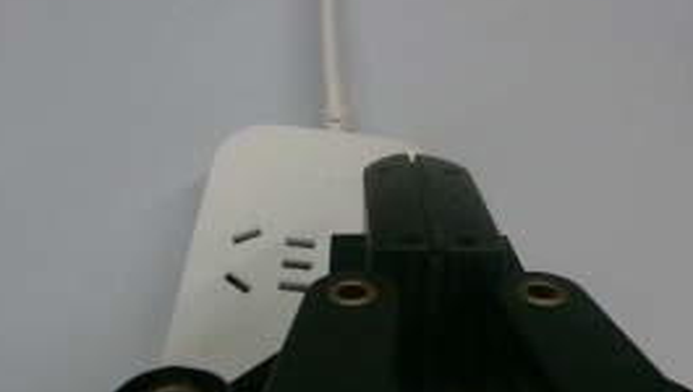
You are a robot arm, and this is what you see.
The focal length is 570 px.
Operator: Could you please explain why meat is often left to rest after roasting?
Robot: Resting helps the meat keep more of its juices when it is cut.
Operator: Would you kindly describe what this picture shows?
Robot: A white power strip with a cable lies on a plain pale grey surface, partly hidden by a black gripper in the foreground.
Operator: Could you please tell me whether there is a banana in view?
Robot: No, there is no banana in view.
Operator: At what distance from the camera does the socket at x=270, y=260 appear? Roughly is fine.
Robot: 15 cm.
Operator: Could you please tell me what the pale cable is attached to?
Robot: A white power strip
Operator: Next: pixel x=79, y=236 or pixel x=689, y=139, which is closer to the camera?
Robot: Pixel x=79, y=236.
